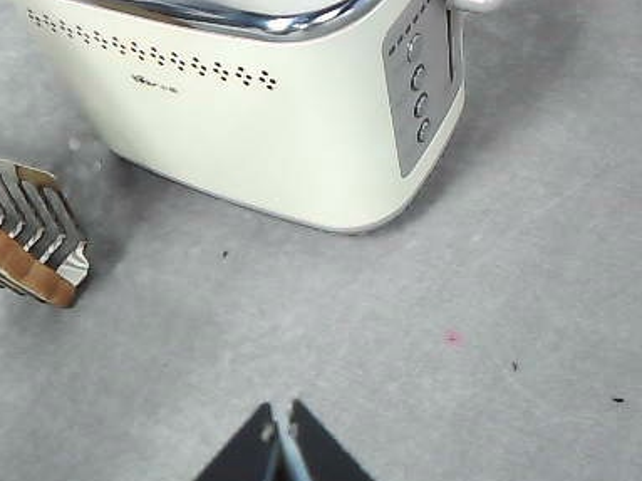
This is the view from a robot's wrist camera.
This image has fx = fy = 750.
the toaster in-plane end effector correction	0.013 meters left; 0.051 meters up
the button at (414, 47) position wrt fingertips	0.065 meters right; 0.042 meters up; 0.285 meters forward
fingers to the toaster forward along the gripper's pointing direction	0.247 meters
